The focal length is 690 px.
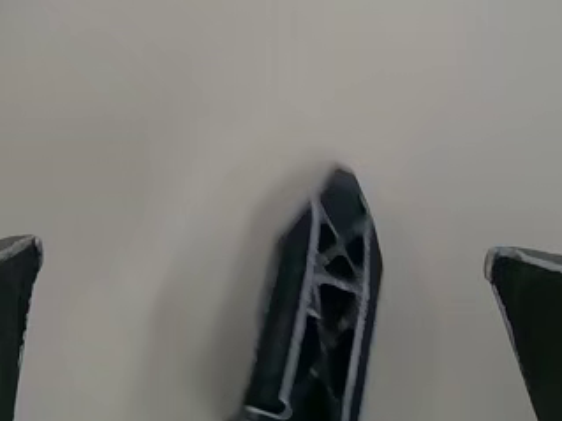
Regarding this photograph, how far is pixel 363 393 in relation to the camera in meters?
0.160

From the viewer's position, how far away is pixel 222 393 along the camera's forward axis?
0.519ft

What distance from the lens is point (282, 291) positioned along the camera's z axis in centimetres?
15.9

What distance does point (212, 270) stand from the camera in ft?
0.557

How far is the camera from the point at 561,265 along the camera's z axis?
8.9 centimetres

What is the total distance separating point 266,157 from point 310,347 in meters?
0.054

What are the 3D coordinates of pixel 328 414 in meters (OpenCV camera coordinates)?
(0.010, 0.044, 0.154)

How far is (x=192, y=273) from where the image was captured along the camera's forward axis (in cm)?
16.9

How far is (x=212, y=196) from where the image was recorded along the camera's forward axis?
0.178 meters

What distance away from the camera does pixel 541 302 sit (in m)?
0.093

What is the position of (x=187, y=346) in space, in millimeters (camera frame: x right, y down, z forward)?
(-22, 31, 161)

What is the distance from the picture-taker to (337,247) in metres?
0.161

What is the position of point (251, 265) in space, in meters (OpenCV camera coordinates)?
(-0.007, 0.013, 0.172)
